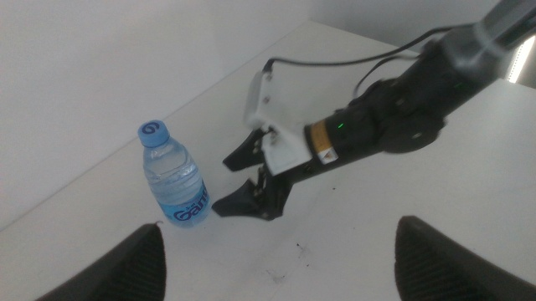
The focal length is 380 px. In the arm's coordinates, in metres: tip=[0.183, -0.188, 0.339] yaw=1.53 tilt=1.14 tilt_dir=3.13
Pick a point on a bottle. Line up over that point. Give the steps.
Bottle: at (170, 167)
Spot straight below the gripper: below the picture
Error right in the picture ≈ -0.134 m
Error up in the picture ≈ 0.231 m
Picture right, in the arm's axes = (cos(yaw), sin(yaw)) = (cos(1.53), sin(1.53)) = (0.041, 0.999)
Picture up, in the arm's axes = (-sin(yaw), cos(yaw)) = (-0.999, 0.041)
Move = error right × picture right + error up × picture up = -0.134 × (0.041, 0.999) + 0.231 × (-0.999, 0.041) = (-0.236, -0.124) m
Target = tip + move = (0.183, -0.188) + (-0.236, -0.124) = (-0.053, -0.312) m
Distance to move = √((-0.236)² + (-0.124)²) = 0.267 m
Lined up before the move (within 0.02 m)? 0.267 ≥ 0.02, so no
